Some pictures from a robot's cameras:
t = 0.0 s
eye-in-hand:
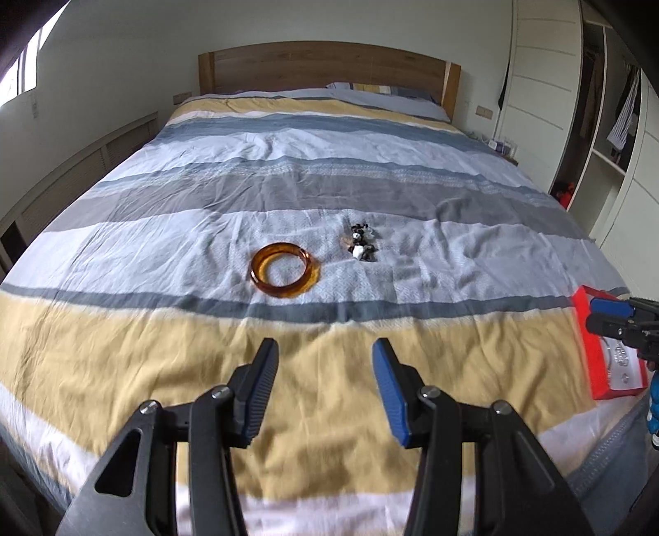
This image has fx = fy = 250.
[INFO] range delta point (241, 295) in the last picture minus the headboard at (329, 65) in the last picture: -97.4 cm
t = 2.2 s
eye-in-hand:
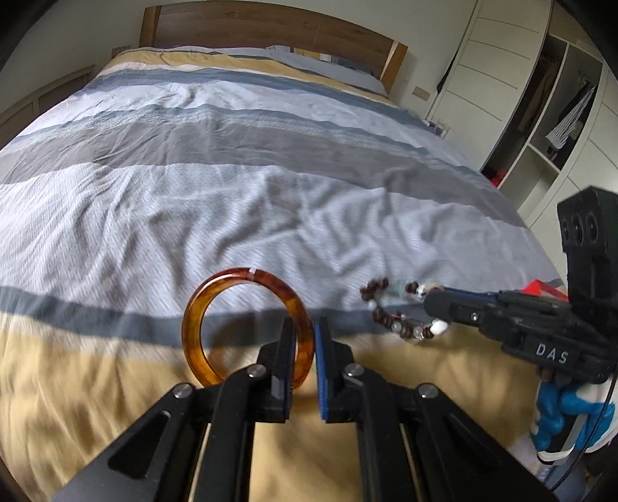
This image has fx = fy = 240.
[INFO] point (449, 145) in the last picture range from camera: 81.2 cm
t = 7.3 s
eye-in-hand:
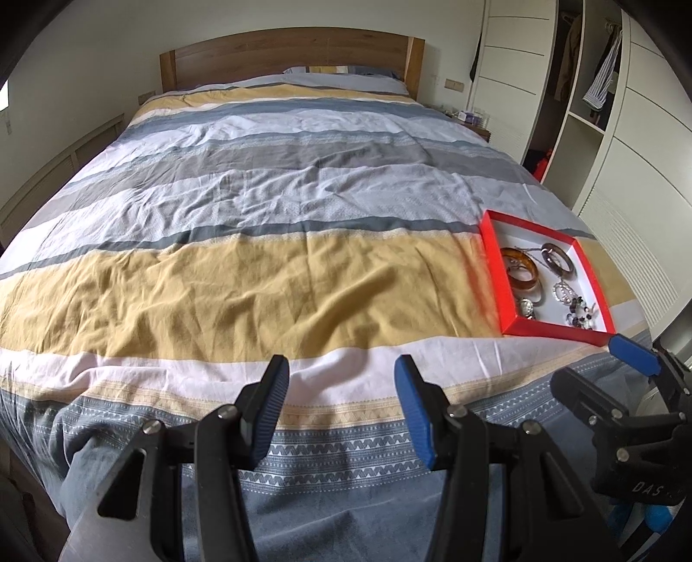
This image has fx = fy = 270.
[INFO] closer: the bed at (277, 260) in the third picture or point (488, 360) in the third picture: point (488, 360) in the third picture
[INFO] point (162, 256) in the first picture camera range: 30.0 cm
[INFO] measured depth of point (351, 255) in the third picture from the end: 33.0 cm
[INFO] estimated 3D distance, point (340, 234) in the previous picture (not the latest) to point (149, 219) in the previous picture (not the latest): 18.2 cm
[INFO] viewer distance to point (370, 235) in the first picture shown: 36.7 cm
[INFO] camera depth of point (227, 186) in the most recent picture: 40.6 cm
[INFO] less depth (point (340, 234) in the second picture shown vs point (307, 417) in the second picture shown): point (307, 417) in the second picture shown
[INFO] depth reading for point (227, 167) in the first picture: 53.1 cm
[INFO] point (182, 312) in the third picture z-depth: 23.1 cm
